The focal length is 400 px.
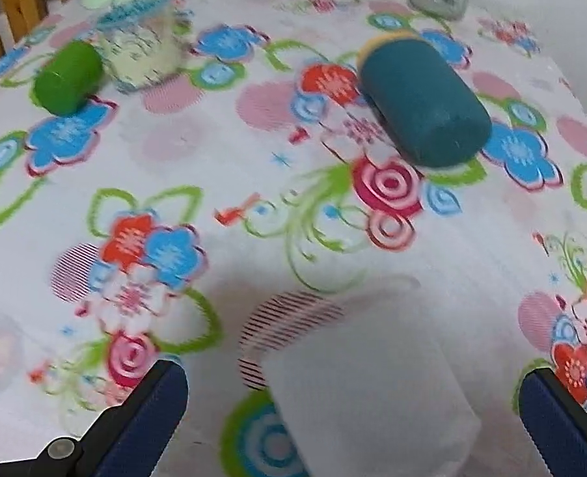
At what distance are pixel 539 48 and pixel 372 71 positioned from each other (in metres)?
0.336

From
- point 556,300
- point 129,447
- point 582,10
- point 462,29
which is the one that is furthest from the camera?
point 582,10

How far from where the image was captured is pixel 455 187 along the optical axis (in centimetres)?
25.4

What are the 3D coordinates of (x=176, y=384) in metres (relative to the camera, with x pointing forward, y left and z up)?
(0.111, 0.036, -0.043)

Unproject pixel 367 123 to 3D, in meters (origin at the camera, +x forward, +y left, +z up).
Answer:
(0.289, -0.054, 0.086)

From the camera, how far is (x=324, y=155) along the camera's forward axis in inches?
10.46

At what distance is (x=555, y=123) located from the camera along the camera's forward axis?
0.315 metres

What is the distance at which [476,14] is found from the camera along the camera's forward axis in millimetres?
466

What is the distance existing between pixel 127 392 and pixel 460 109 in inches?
9.83

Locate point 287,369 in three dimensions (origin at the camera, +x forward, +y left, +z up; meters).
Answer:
(0.179, 0.004, -0.061)

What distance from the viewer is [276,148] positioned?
0.269m

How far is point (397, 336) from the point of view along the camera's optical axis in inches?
7.47

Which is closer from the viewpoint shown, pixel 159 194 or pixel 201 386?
pixel 201 386

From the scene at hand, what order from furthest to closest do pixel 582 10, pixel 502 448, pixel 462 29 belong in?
pixel 582 10 → pixel 462 29 → pixel 502 448

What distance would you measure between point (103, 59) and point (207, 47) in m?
0.107

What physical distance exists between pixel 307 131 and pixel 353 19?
0.223 meters

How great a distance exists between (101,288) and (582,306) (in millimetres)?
289

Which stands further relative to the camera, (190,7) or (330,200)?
(190,7)

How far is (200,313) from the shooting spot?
19.9 centimetres

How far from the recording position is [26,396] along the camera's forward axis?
16.6 centimetres

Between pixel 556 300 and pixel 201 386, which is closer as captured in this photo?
pixel 201 386

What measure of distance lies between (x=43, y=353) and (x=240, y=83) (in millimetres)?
249

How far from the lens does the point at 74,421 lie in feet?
0.532
